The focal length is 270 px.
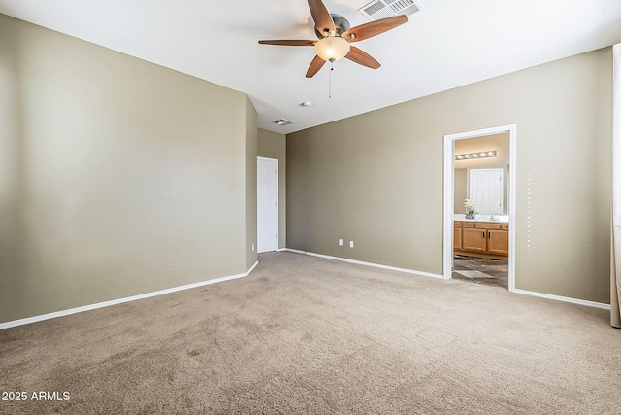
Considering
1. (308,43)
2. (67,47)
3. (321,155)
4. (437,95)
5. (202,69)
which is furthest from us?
(321,155)

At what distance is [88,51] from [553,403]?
4.89 m

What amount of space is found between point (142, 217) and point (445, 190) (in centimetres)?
420

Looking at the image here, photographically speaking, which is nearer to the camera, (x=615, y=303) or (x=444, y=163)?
(x=615, y=303)

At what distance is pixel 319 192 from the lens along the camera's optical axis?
19.9 ft

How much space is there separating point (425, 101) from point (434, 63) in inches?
42.5

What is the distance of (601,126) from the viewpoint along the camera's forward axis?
9.78 feet

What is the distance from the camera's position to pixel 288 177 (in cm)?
678

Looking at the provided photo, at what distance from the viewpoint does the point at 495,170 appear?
619cm

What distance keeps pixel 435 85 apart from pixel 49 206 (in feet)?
16.0

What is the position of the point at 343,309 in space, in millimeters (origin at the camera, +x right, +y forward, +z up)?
(354, 2973, -1110)

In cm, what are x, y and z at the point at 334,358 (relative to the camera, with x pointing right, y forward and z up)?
(18, 201, -111)

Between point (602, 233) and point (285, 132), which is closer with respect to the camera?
point (602, 233)

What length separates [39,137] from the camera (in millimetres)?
2662

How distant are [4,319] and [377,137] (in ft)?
17.3

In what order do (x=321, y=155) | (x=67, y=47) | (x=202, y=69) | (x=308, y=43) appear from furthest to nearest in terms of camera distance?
(x=321, y=155)
(x=202, y=69)
(x=67, y=47)
(x=308, y=43)

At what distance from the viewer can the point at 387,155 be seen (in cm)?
485

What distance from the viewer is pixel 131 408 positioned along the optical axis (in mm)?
1512

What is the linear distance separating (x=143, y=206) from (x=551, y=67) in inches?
205

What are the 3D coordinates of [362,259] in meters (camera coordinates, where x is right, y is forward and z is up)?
(1.00, 5.27, -0.99)

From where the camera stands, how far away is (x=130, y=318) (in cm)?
272

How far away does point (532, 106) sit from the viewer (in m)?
3.40
